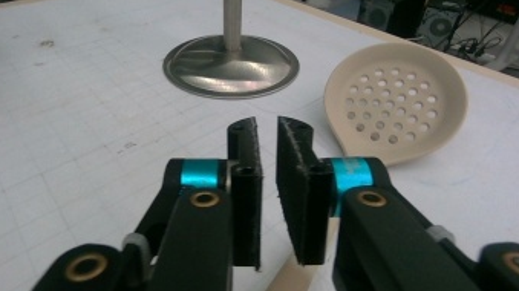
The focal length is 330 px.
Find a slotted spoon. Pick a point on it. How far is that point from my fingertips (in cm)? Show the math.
Where the fingertips would meet: at (258, 153), depth: about 11.2 cm
Slotted spoon: at (398, 101), depth: about 25.8 cm
Forward = object depth - fingertip depth = 25.8 - 11.2 = 14.6 cm
Right of the fingertips: about 12.0 cm
Down from the fingertips: about -3.2 cm
Total distance = sqrt(forward^2 + right^2 + down^2) = sqrt(14.6^2 + 12.0^2 + (-3.2)^2) = 19.2 cm
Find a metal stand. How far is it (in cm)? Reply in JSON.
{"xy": [231, 65], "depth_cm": 34.8}
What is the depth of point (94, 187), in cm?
22.7
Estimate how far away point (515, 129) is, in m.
0.281
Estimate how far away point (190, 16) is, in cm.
48.3
